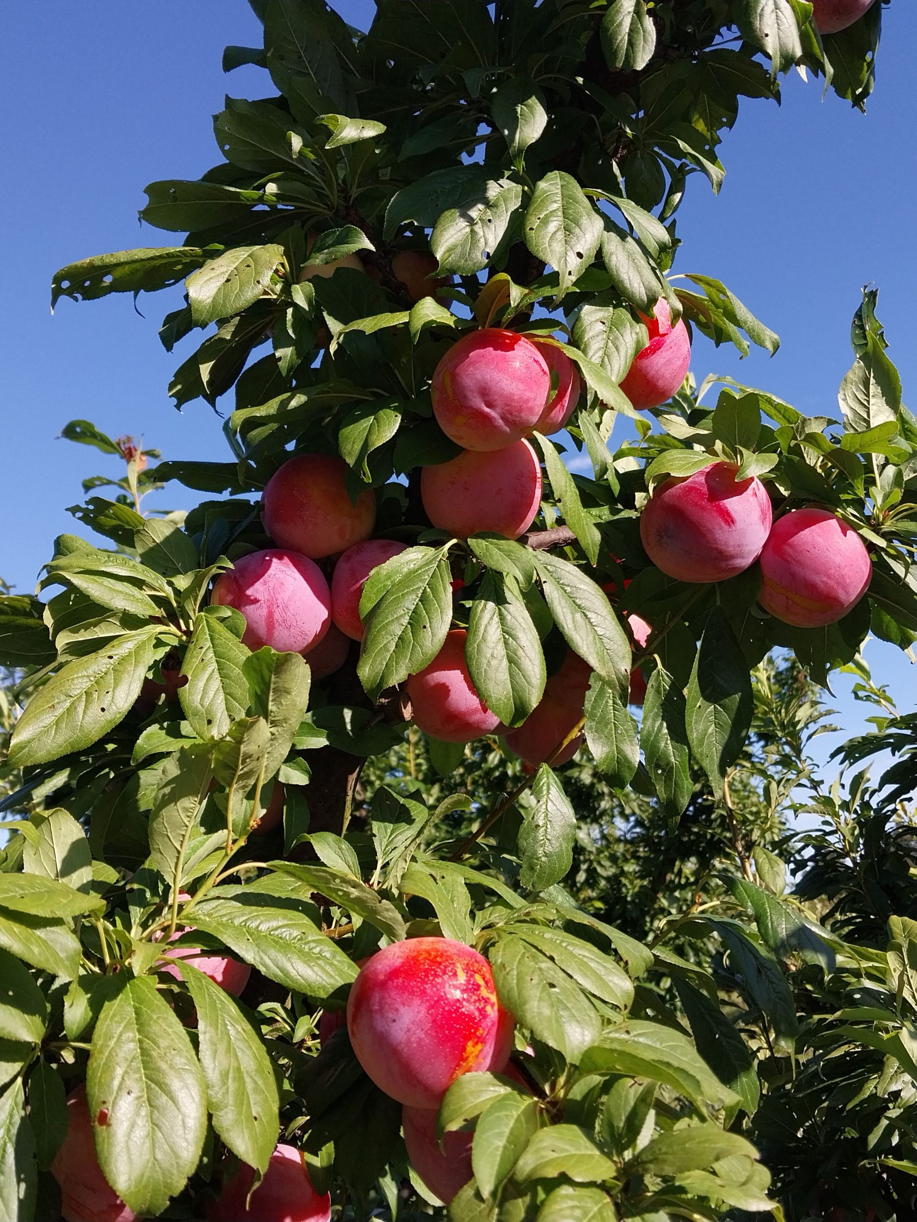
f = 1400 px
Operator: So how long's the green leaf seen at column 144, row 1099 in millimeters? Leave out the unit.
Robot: 78
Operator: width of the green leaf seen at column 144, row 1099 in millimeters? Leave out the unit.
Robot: 39
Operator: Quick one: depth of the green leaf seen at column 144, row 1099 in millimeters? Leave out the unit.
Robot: 459
